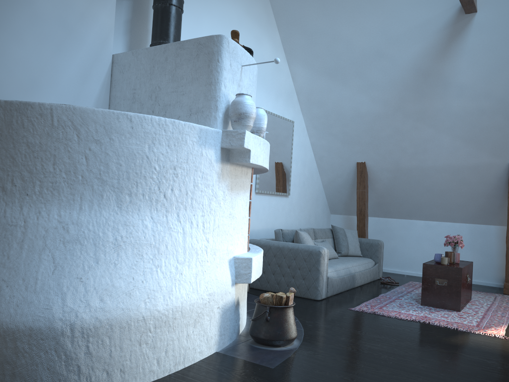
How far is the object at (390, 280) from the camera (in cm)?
666.1
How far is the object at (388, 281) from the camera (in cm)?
651.1
